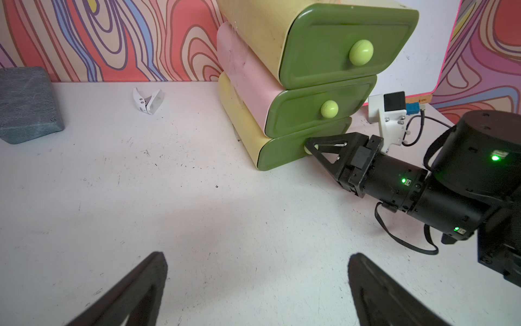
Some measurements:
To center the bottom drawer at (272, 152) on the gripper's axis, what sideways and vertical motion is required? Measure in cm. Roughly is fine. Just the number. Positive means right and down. (2, 3)
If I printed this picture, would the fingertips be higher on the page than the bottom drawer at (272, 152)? no
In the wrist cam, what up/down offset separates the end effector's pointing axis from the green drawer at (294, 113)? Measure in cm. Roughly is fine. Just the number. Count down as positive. -3
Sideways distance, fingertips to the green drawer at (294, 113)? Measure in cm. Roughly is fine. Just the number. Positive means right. 4
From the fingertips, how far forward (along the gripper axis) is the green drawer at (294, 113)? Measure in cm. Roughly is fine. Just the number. 18
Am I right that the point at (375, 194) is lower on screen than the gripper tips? no
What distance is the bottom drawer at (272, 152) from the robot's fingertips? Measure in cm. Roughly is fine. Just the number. 20
